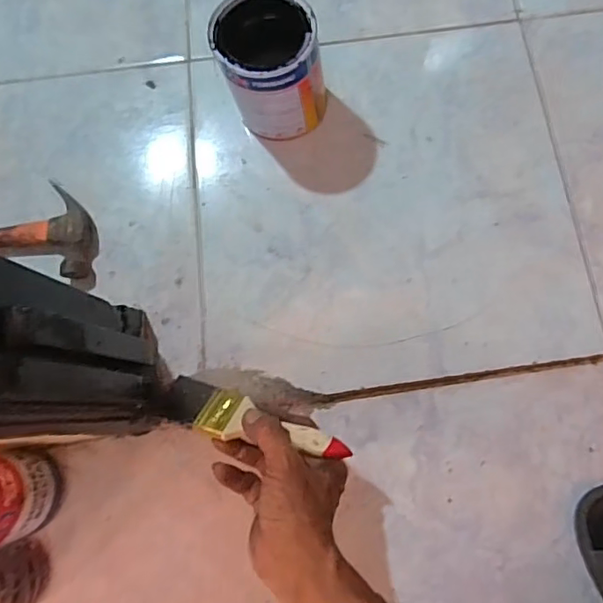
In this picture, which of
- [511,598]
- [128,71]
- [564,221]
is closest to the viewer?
[511,598]

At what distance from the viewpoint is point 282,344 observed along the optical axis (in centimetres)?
55.7

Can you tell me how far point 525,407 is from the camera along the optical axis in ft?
1.74

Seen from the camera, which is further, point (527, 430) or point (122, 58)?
point (122, 58)

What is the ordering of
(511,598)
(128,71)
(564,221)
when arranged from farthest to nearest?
(128,71) → (564,221) → (511,598)

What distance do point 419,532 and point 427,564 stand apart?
0.091 ft

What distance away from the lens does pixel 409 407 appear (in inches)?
21.55

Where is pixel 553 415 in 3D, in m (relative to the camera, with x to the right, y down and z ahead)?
(0.245, 0.110, 0.527)

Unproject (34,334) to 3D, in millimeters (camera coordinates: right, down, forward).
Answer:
(-152, 17, 340)

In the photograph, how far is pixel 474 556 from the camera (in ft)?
1.68

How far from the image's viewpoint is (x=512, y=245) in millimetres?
553

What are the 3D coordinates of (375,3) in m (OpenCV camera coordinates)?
(0.090, -0.366, 0.632)

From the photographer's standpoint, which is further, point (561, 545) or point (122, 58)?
point (122, 58)

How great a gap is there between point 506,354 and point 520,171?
0.654ft

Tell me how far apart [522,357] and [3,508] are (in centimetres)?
46.1

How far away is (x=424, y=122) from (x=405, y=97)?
1.59 inches

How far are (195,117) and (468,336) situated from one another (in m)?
0.38

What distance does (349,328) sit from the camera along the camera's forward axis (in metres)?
0.55

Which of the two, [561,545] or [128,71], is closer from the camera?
[561,545]

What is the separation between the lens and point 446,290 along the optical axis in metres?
0.55

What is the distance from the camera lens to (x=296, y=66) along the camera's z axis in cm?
47.9

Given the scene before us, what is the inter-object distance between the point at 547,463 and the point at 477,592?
5.07 inches

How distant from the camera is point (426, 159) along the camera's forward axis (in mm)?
573
